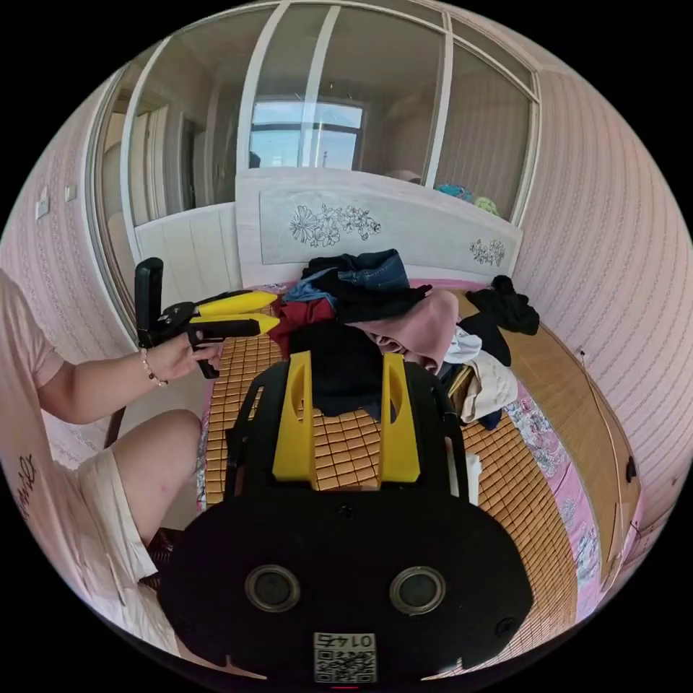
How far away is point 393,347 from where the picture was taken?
1.490 feet
